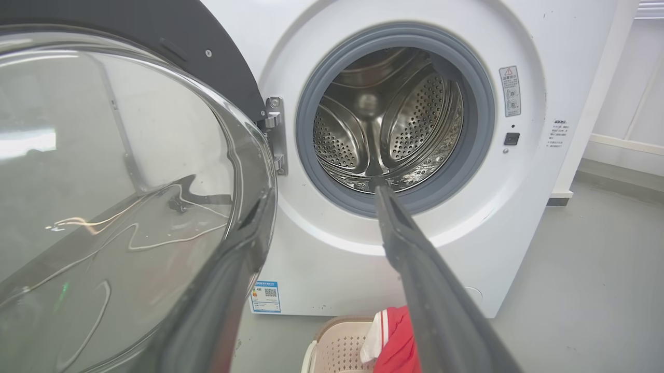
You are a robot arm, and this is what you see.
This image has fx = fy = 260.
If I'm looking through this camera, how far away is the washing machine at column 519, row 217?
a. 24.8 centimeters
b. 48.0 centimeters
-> b
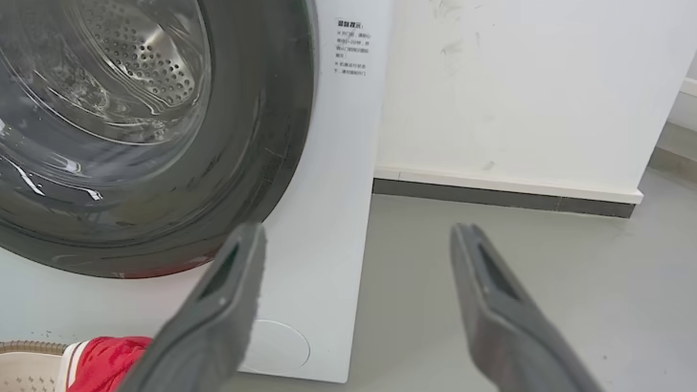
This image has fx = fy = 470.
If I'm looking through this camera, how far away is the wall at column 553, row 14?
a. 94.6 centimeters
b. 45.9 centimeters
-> a
